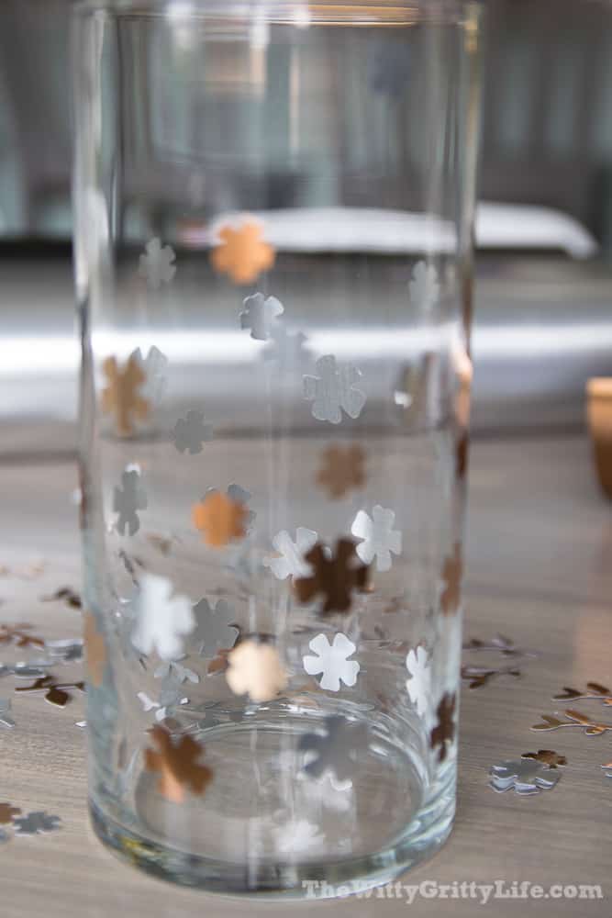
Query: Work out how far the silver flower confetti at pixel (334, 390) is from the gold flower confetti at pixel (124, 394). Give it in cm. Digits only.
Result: 5.2
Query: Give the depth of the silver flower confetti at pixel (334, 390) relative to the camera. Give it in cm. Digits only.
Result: 46.8
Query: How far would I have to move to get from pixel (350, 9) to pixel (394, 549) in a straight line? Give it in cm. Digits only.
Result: 13.3
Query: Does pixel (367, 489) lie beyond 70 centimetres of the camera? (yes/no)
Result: no
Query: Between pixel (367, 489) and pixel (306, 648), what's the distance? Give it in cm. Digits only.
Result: 5.5
